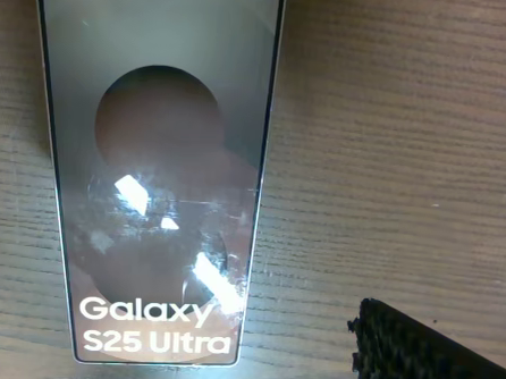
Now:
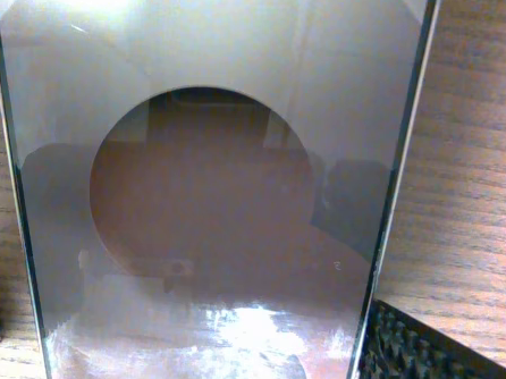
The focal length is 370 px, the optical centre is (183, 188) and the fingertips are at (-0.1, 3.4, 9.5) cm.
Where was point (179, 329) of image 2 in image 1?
[147, 217]
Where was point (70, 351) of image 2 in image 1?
[80, 231]
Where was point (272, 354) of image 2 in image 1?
[204, 232]
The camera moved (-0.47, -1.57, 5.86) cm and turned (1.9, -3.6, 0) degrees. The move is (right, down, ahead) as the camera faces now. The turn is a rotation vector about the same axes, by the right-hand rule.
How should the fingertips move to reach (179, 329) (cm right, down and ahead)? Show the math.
Match in image 1: (147, 217)
Lens distortion: small
With the camera's turn undone = (147, 217) rotated by (-1.9, 3.6, 0) degrees = (170, 229)
Shift in y = 229 - 329 = -100 px
Pixels from centre = 229 - 188 = 41 px
Depth = (focal length * move down - pixels from centre * move ahead) / shift = (370 * (-1.57) - 41 * 5.86) / (-100) = (-580.9 - 240.26) / (-100) = -821.16 / (-100) = 8.2 cm
Right of the camera = (x - centre x) * depth / focal length = (179 - 183) * 8.2 / 370 = -0.1 cm
Down from the camera = (y - centre y) * depth / focal length = (329 - 188) * 8.2 / 370 = 3.1 cm
Offset = (right, down, depth) - fingertips = (-0.1, 3.1, 8.2) - (-0.1, 3.4, 9.5) = (0.0, -0.3, -1.3) cm
Between the fingers? yes
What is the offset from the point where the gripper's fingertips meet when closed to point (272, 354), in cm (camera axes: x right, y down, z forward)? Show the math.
Match in image 1: (204, 232)
Lens distortion: small
With the camera's turn undone = (204, 232) rotated by (-1.9, 3.6, 0) degrees = (228, 245)
Shift in y = 245 - 354 = -109 px
Pixels from centre = 245 - 188 = 57 px
Depth = (focal length * move down - pixels from centre * move ahead) / shift = (370 * (-1.57) - 57 * 5.86) / (-109) = (-580.9 - 334.02) / (-109) = -914.92 / (-109) = 8.4 cm
Right of the camera = (x - centre x) * depth / focal length = (272 - 183) * 8.4 / 370 = 2.0 cm
Down from the camera = (y - centre y) * depth / focal length = (354 - 188) * 8.4 / 370 = 3.8 cm
Offset = (right, down, depth) - fingertips = (2.0, 3.8, 8.4) - (-0.1, 3.4, 9.5) = (2.1, 0.4, -1.1) cm
Between the fingers? maybe
